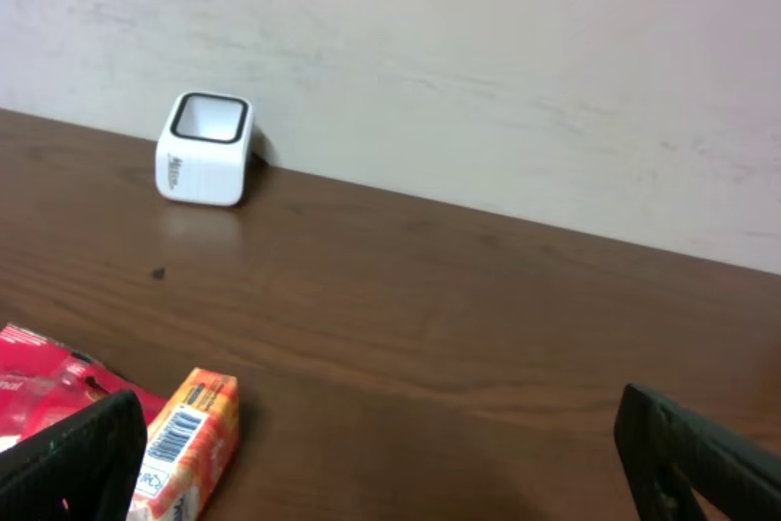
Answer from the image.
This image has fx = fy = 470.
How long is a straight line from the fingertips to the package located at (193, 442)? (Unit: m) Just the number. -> 0.147
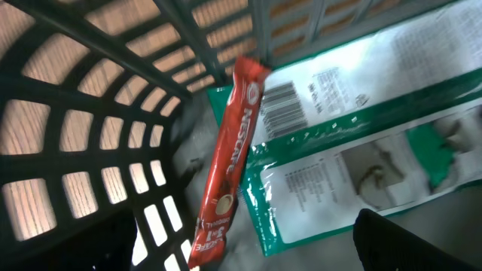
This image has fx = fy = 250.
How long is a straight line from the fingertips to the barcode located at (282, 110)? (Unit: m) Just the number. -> 0.114
